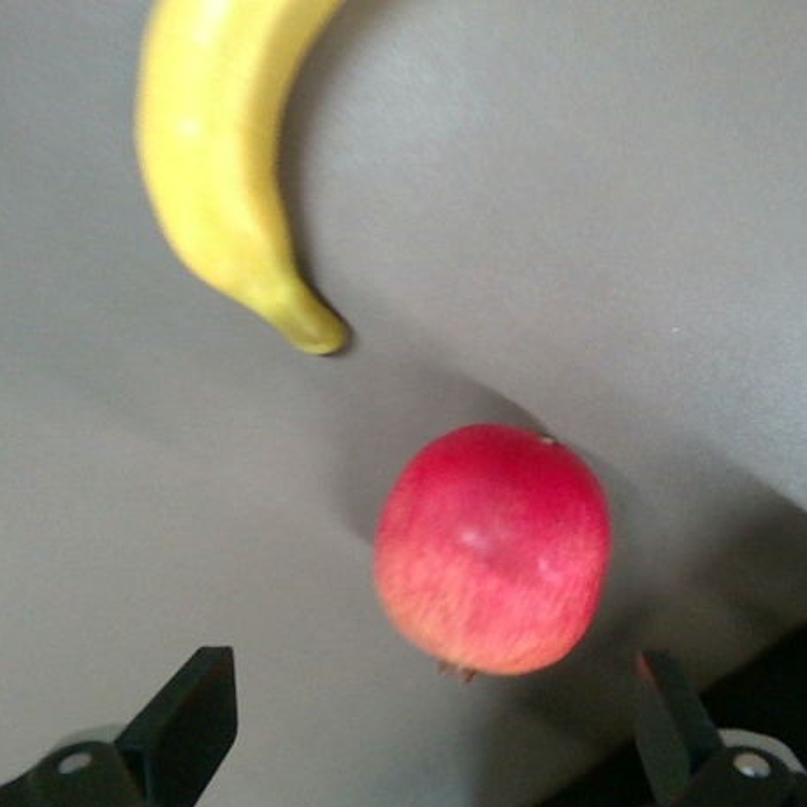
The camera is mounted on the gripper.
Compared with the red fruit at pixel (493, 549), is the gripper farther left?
Yes

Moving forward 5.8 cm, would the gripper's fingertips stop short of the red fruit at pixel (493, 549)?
No

